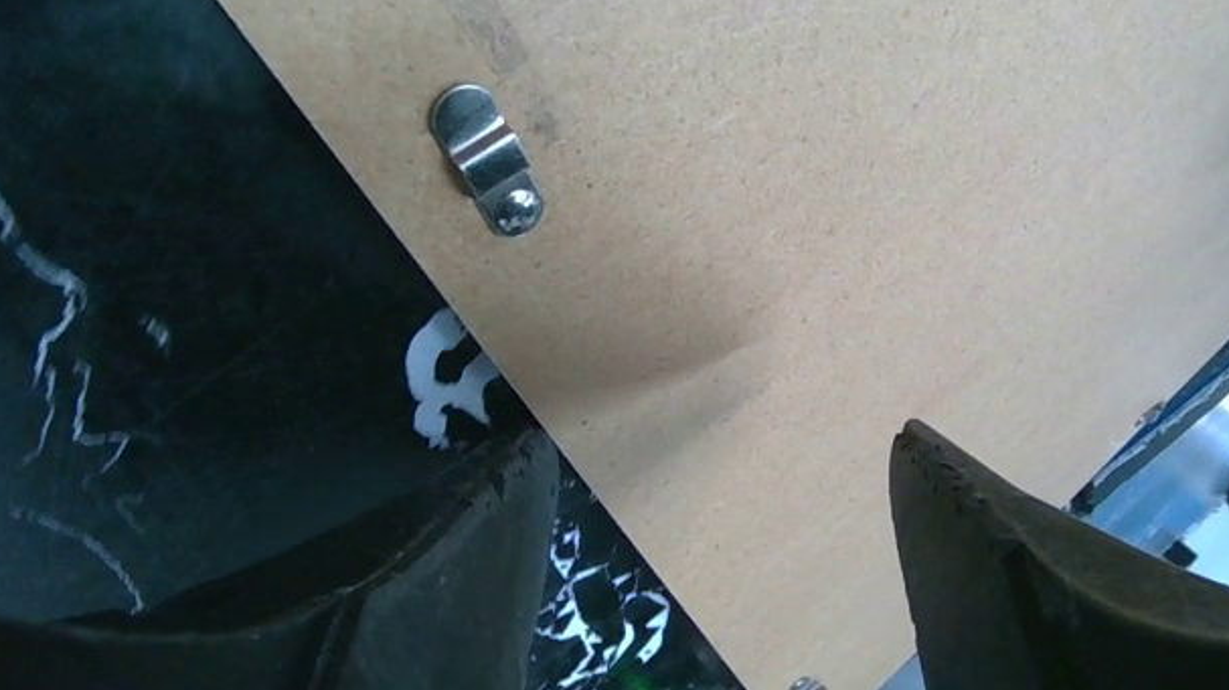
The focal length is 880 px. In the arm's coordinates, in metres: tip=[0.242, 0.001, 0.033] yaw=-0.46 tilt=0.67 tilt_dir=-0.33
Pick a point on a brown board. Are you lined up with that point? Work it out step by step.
Brown board: at (920, 83)
Spot straight below the gripper: (669, 376)
Error right in the picture ≈ 0.055 m
Error up in the picture ≈ 0.040 m
Picture right, in the arm's axes = (cos(yaw), sin(yaw)) = (cos(-0.46), sin(-0.46)) = (0.896, -0.444)
Picture up, in the arm's axes = (-sin(yaw), cos(yaw)) = (0.444, 0.896)
Move = error right × picture right + error up × picture up = 0.055 × (0.896, -0.444) + 0.040 × (0.444, 0.896) = (0.067, 0.011) m
Target = tip + move = (0.242, 0.001) + (0.067, 0.011) = (0.309, 0.012) m
Distance to move = √(0.067² + 0.011²) = 0.068 m
Lined up (within 0.02 m)? 0.068 ≥ 0.02, so no
